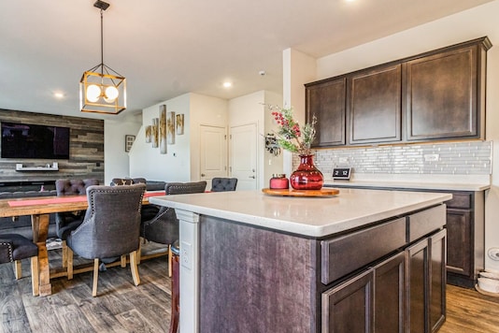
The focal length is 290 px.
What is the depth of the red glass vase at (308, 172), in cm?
176.2
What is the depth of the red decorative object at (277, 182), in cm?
181.9
